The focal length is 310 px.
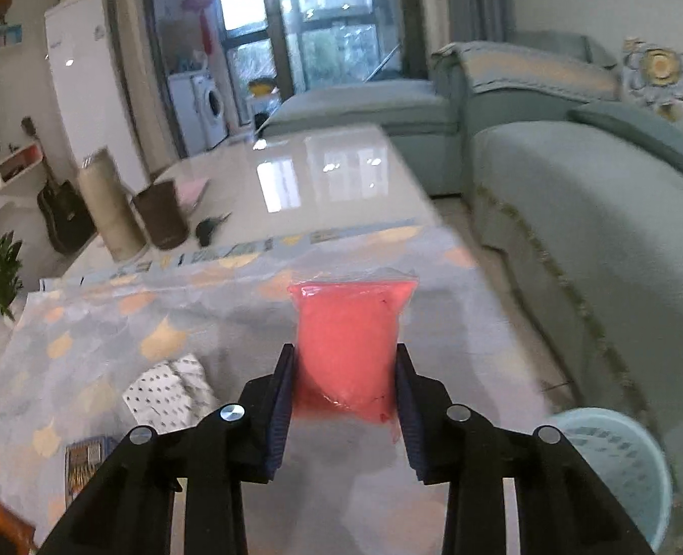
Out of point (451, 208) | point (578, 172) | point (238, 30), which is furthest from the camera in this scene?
point (238, 30)

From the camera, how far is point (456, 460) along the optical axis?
63 mm

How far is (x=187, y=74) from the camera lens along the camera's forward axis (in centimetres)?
223.4

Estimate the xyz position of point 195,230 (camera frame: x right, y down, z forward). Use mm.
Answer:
(-224, -73, 440)

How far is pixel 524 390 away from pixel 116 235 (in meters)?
0.54

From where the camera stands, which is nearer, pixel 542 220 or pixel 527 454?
pixel 527 454

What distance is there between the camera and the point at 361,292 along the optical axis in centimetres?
12.3

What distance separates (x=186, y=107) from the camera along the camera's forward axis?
2.29m

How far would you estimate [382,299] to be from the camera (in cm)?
11.9

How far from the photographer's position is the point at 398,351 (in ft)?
0.38

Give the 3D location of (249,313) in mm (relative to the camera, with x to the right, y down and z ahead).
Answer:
(-88, 34, 286)

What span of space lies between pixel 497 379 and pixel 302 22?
3160 millimetres

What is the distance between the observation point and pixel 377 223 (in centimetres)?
38.6

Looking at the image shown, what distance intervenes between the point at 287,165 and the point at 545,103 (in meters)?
0.80

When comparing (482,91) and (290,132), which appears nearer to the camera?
(482,91)

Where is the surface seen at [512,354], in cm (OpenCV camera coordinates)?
(13.0, 5.9, 20.7)

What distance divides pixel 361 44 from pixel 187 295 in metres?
2.90

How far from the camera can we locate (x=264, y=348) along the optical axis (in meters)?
0.25

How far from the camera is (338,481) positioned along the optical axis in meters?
0.16

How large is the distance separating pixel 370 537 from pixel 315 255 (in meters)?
0.28

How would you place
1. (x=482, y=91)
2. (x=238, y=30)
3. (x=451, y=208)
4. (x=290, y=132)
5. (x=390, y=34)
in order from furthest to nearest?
1. (x=238, y=30)
2. (x=390, y=34)
3. (x=451, y=208)
4. (x=290, y=132)
5. (x=482, y=91)

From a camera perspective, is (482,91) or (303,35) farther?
(303,35)

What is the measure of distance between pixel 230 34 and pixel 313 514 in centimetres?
389.7
